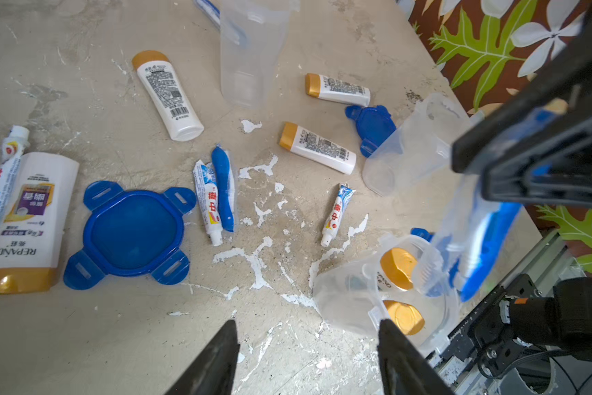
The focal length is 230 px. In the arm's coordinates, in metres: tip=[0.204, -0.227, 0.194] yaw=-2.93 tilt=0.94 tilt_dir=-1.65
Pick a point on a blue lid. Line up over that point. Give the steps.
Blue lid: pixel (373, 122)
Going straight down, the gripper lands at: (248, 321)
Error right in the picture ~ 0.194 m
Error up in the picture ~ 0.308 m
Picture right, in the arm's axes = (cos(yaw), sin(yaw)) = (cos(-2.93), sin(-2.93)) = (-0.978, -0.210)
Picture up, in the arm's axes = (-sin(yaw), cos(yaw)) = (0.210, -0.978)
Move = error right * picture right + error up * picture up = 0.194 * (-0.978, -0.210) + 0.308 * (0.210, -0.978) = (-0.125, -0.342) m
Goal = tip + move = (0.204, -0.227) + (-0.125, -0.342) = (0.079, -0.569) m
Length of the move = sqrt((-0.125)**2 + (-0.342)**2) = 0.364 m
Lined up already (within 0.02 m)? 0.364 >= 0.02, so no
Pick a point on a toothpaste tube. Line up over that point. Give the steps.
Toothpaste tube: pixel (346, 192)
Going straight down, the gripper lands at: (248, 321)
Error right in the picture ~ 0.123 m
Error up in the picture ~ 0.160 m
Picture right, in the arm's axes = (cos(yaw), sin(yaw)) = (cos(-2.93), sin(-2.93)) = (-0.978, -0.210)
Picture up, in the arm's axes = (-sin(yaw), cos(yaw)) = (0.210, -0.978)
Move = error right * picture right + error up * picture up = 0.123 * (-0.978, -0.210) + 0.160 * (0.210, -0.978) = (-0.087, -0.182) m
Goal = tip + move = (0.204, -0.227) + (-0.087, -0.182) = (0.117, -0.409) m
Length of the move = sqrt((-0.087)**2 + (-0.182)**2) = 0.202 m
Lined up already (within 0.02 m)? 0.202 >= 0.02, so no
